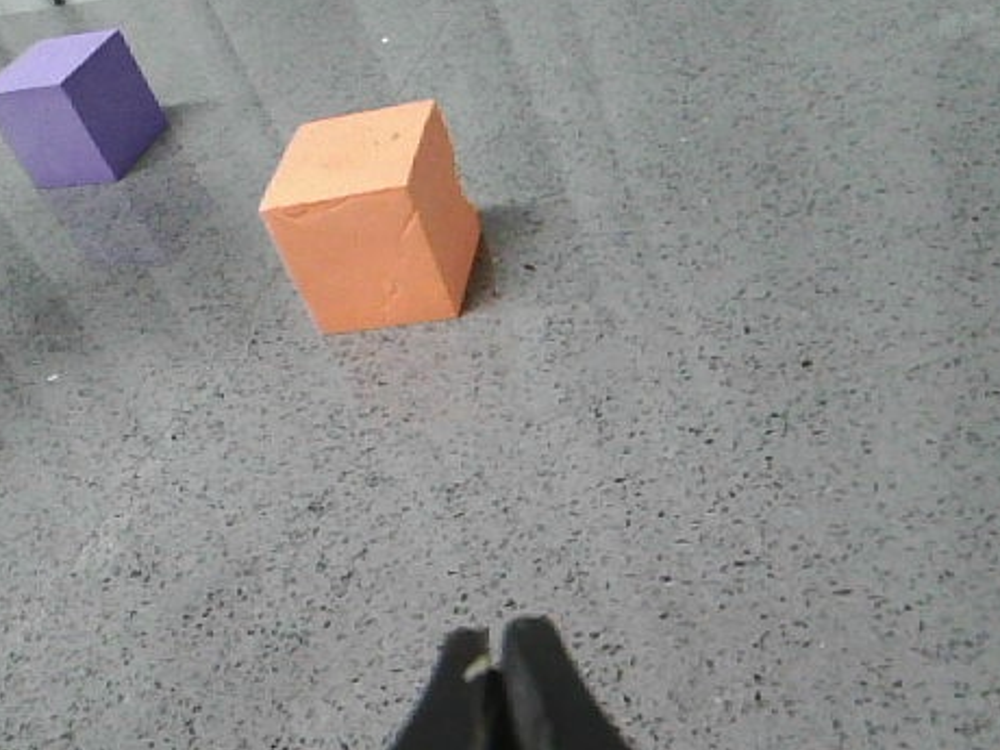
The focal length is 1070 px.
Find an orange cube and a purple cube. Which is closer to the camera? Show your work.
Orange cube: at (368, 216), depth ≈ 38.9 cm
Purple cube: at (75, 107), depth ≈ 56.4 cm
Comparison: 38.9 < 56.4
Closer: orange cube
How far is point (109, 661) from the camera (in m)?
0.337
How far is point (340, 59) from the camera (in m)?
0.631
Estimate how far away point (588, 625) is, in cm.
29.8
